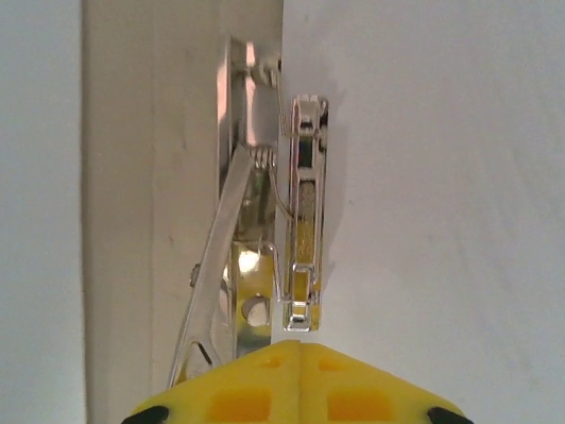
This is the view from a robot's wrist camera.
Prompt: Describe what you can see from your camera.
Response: A shiny metal clip mechanism with a lever and bent wires lies across a beige strip and a pale surface, just ahead of yellow gripper fingers.

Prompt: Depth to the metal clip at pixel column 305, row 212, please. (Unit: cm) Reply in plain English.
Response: The distance from the camera to the metal clip at pixel column 305, row 212 is 12.8 cm.

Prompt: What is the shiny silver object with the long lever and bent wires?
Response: It looks like a metal spring clip mechanism, like the kind fitted in a lever file or clipboard.

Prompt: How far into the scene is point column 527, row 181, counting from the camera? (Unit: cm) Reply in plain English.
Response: In camera coordinates, point column 527, row 181 has a depth of 12.9 cm.

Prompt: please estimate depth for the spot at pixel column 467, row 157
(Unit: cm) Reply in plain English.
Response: From the lens, the spot at pixel column 467, row 157 is about 12.7 cm away.

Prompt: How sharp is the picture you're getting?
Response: Somewhat soft and grainy.

